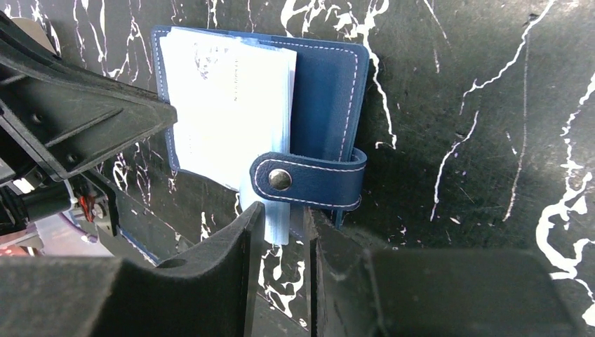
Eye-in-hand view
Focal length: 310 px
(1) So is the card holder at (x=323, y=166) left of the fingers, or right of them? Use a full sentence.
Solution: With the gripper as reference, the card holder at (x=323, y=166) sits to the right.
